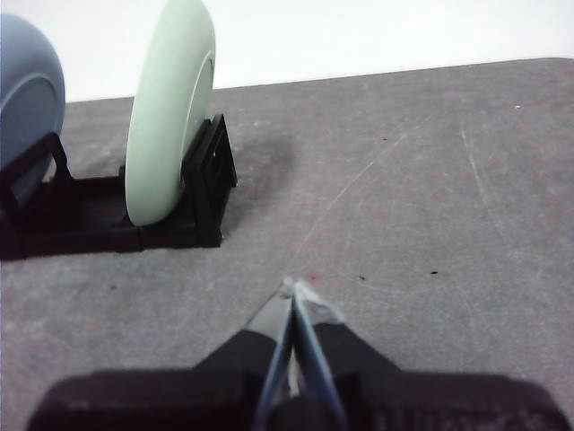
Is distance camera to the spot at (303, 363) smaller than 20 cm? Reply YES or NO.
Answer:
YES
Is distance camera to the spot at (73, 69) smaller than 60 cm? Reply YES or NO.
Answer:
NO
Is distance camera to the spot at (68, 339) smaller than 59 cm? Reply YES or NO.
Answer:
YES
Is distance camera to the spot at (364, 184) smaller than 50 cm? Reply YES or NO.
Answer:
YES
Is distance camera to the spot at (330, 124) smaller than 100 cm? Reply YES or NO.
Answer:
YES
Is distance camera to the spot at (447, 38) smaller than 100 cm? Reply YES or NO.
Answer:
YES
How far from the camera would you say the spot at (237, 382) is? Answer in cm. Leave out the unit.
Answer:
5.6
